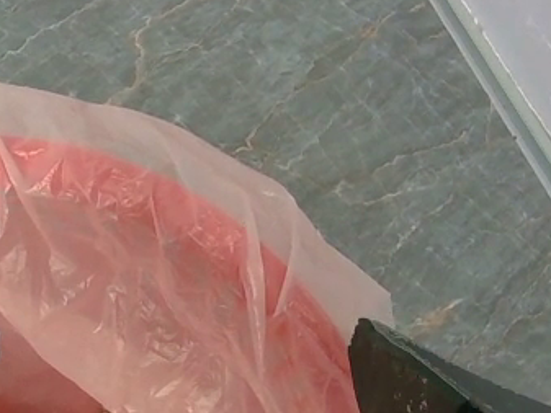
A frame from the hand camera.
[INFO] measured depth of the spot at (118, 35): 18.5 in
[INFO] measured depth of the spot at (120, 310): 8.3 in
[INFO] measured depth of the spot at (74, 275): 7.9 in
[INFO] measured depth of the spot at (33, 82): 17.7 in
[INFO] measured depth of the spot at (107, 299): 8.1 in
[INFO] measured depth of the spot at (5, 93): 7.9 in
